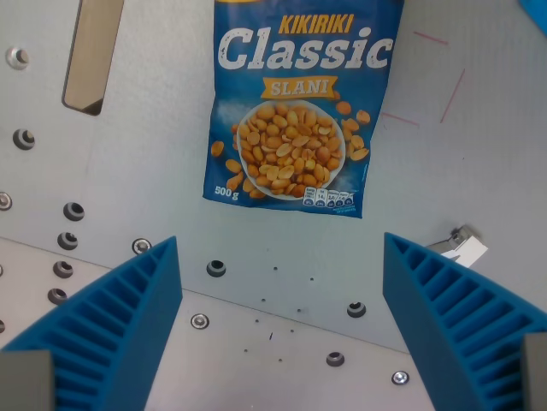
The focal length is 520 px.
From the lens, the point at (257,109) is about 0.408 m away.
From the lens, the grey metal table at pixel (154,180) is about 0.460 m away.
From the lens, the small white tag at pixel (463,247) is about 0.475 m away.
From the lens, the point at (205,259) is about 0.494 m away.
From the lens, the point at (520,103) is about 0.433 m away.
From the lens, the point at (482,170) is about 0.458 m away.
